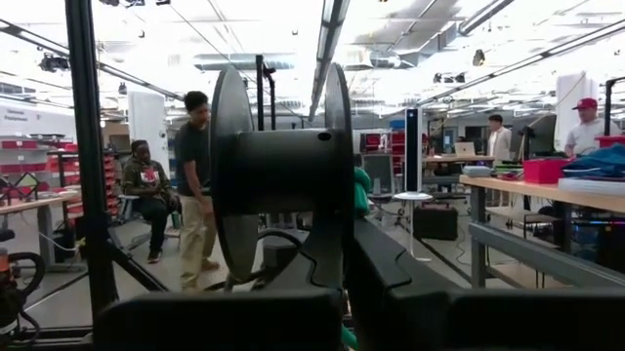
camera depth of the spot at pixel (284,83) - 5.60m
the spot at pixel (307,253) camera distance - 0.07m
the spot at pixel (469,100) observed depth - 5.56m
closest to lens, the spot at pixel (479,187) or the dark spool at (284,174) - The dark spool at (284,174)
